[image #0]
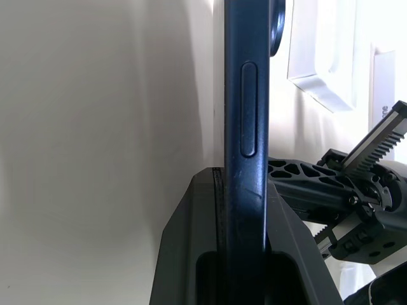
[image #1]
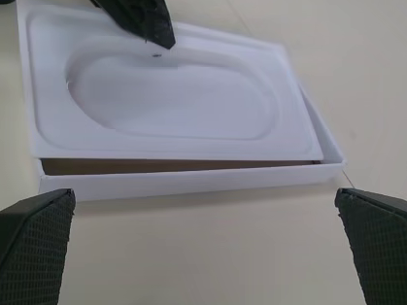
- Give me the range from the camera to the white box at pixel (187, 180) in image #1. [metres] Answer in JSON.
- {"value_m": 0.182}
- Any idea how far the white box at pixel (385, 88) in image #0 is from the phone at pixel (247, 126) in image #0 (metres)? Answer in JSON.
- {"value_m": 0.395}
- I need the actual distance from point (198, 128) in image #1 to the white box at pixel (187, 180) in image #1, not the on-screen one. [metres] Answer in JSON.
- {"value_m": 0.045}
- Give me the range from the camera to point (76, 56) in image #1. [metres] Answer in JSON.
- {"value_m": 0.202}
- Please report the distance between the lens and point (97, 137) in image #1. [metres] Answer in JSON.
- {"value_m": 0.171}
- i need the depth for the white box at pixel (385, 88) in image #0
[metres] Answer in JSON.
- {"value_m": 0.352}
